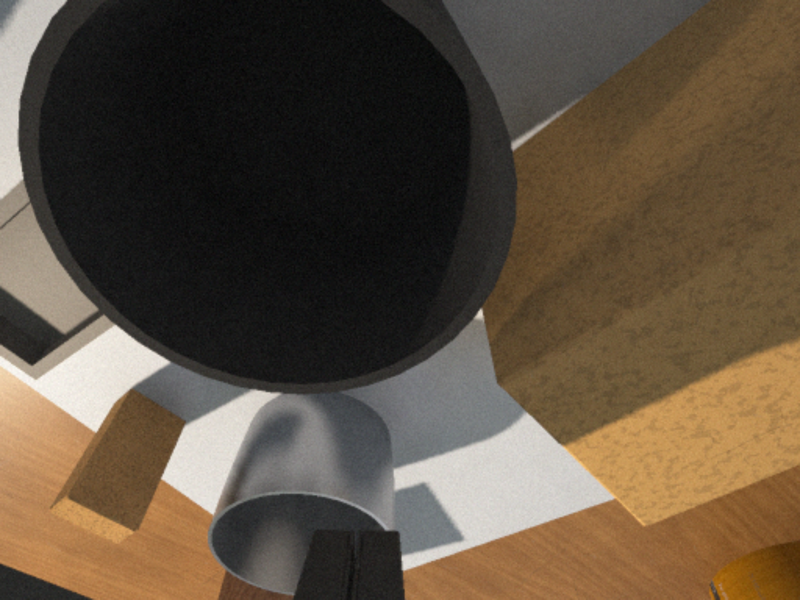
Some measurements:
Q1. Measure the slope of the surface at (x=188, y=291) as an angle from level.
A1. about 90 deg

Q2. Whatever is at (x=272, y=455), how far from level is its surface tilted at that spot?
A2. about 88 deg

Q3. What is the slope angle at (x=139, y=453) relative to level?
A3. about 90 deg

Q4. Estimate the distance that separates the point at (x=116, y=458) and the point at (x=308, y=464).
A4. about 7.4 centimetres

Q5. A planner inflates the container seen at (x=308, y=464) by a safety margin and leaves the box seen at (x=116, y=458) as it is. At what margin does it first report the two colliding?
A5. about 2.4 centimetres

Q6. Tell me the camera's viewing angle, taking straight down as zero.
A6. about 35 deg

